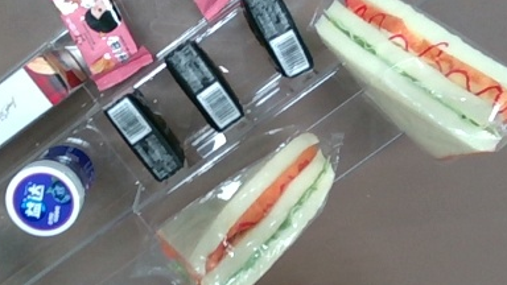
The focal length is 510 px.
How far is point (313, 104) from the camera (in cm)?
53.6
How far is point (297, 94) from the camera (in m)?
0.53
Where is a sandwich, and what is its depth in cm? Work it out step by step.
Pixel: (458, 102)
Opposite edges: (390, 117), (445, 29)
Apparent size = sqrt((445 - 390)^2 + (117 - 29)^2) = 104 px
True size: about 6.6 cm
Depth = focal length * true size / apparent size = 510 * 6.6 / 104 = 32.4 cm
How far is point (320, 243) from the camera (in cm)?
56.7
